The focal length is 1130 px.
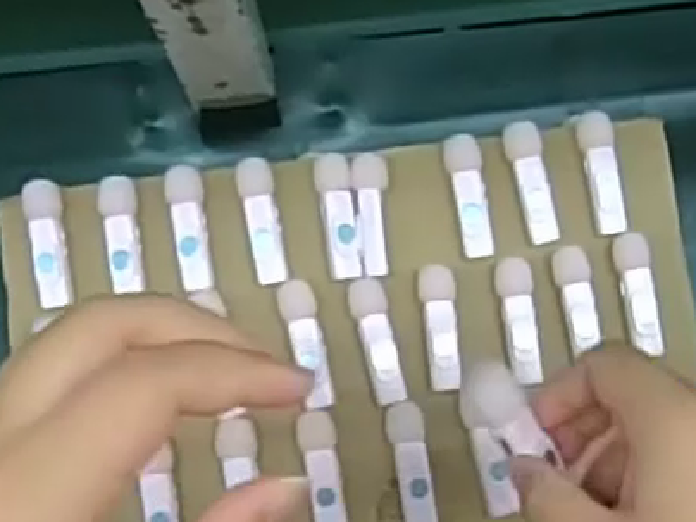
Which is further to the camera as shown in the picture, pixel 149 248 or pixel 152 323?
pixel 149 248

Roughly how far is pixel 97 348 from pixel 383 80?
38.4 centimetres

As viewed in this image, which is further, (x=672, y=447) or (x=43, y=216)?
(x=43, y=216)

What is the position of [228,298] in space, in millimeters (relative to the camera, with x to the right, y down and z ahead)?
(-61, 19, 582)

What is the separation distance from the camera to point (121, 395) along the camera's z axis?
24.3cm

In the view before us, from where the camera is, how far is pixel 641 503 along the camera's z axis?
33.6 centimetres

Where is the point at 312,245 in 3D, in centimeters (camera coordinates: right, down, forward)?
(-1.8, -0.8, 58.1)

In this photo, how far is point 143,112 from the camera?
0.619 meters

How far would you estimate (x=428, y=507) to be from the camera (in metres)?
0.562

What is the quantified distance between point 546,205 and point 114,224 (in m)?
0.220

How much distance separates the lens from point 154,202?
0.587m

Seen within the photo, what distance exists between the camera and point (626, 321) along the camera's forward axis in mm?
574

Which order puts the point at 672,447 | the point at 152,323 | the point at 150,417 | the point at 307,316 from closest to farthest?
the point at 150,417, the point at 152,323, the point at 672,447, the point at 307,316

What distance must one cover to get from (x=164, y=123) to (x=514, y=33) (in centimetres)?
20.6

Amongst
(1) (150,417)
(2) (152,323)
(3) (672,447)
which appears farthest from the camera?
(3) (672,447)

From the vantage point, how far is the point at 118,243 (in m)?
0.579

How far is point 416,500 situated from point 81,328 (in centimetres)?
33.0

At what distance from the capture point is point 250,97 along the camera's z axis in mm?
569

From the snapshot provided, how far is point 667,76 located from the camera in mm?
636

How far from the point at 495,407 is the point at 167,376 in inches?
6.57

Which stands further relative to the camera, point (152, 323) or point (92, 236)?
point (92, 236)

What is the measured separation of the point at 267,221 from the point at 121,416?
34.2cm

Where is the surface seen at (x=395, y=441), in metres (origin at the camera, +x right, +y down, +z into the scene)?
(0.024, 0.091, 0.567)
